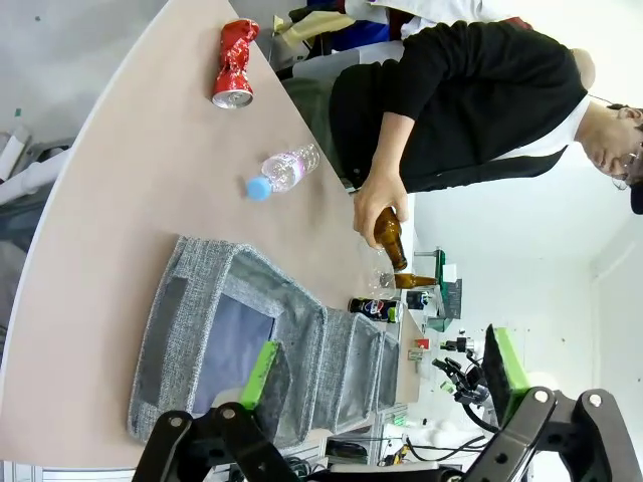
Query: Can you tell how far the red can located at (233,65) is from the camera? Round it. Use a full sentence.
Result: The red can located at (233,65) sits 41 centimeters from the camera.
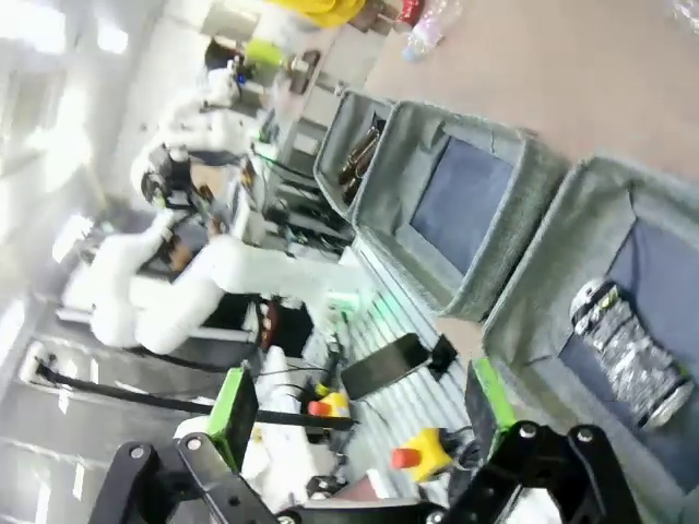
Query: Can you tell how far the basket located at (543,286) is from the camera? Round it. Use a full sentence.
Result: The basket located at (543,286) sits 36 centimeters from the camera.
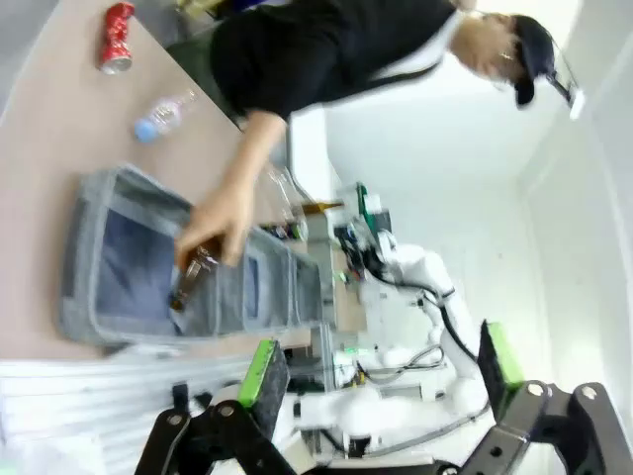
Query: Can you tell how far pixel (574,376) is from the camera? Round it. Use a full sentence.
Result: Pixel (574,376) sits 258 centimeters from the camera.
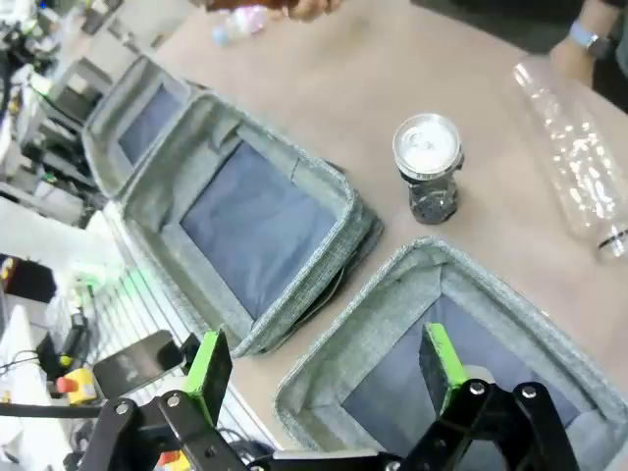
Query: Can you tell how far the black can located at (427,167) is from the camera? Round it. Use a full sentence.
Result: The black can located at (427,167) sits 26 centimeters from the camera.
